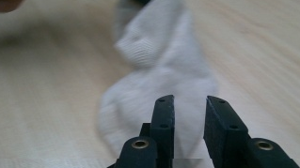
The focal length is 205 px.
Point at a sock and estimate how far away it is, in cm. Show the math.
Location: (162, 73)
Edges: (125, 76), (217, 91)
Apparent size = √((217 - 125)² + (91 - 76)²) = 93 px
True size ≈ 7.6 cm
Distance = focal length × true size / apparent size = 205 × 7.6 / 93 = 16.8 cm
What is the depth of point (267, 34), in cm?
20.8
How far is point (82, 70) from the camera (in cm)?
17.9
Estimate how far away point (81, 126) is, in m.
0.148
